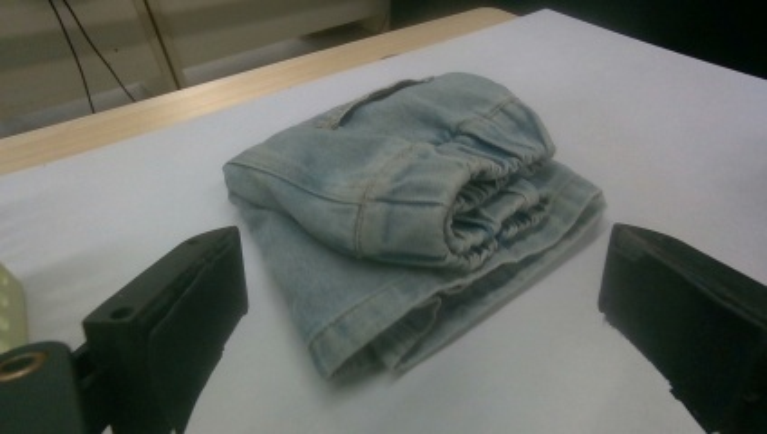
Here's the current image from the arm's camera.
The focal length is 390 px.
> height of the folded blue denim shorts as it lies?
Its top is 2.6 inches up.
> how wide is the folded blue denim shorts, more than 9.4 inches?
No
